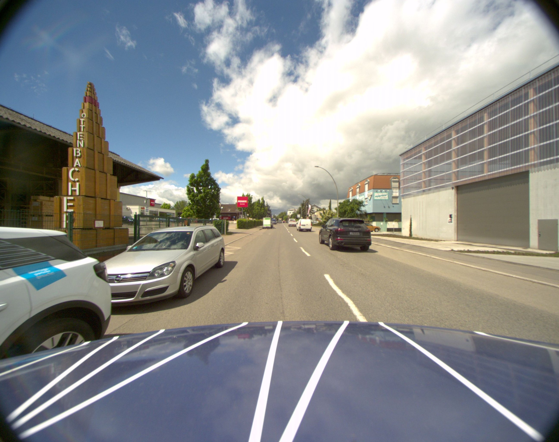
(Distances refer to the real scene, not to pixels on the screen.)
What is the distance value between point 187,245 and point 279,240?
39.6 ft

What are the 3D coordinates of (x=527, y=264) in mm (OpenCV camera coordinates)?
(9142, 1540, 7274)

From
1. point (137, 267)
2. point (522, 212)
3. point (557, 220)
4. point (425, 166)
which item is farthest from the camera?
point (425, 166)

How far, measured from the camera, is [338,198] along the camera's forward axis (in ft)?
97.5

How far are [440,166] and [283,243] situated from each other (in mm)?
21924

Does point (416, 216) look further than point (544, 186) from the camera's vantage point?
Yes

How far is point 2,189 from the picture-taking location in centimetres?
1450

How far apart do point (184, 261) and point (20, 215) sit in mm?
20987

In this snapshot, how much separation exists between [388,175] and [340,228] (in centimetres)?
3817

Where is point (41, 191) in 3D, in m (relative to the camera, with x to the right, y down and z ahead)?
(-19.08, -2.51, 15.65)

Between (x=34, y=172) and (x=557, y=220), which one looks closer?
(x=34, y=172)

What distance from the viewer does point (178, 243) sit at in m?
6.37

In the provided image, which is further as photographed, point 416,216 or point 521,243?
point 416,216

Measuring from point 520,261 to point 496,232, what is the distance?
1311 centimetres

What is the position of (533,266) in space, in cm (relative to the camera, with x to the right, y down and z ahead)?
(902, 154, 700)

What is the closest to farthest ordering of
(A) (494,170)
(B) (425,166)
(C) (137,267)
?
1. (C) (137,267)
2. (A) (494,170)
3. (B) (425,166)

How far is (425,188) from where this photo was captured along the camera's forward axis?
2546 centimetres

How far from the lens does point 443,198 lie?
2277cm

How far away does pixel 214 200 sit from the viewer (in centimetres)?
2369

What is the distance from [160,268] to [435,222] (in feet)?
95.8

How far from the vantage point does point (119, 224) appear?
732 centimetres

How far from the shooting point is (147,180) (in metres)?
16.9

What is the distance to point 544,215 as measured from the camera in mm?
14033
